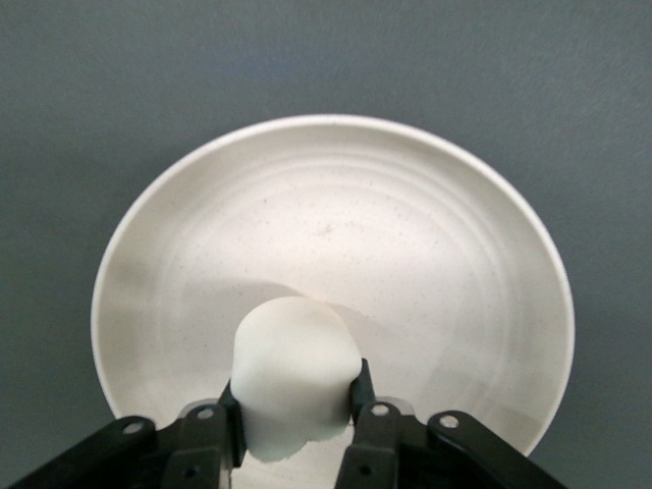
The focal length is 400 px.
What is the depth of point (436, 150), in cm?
14.3
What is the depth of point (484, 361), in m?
0.18
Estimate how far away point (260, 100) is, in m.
0.16
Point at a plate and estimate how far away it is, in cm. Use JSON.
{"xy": [368, 216], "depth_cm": 16.9}
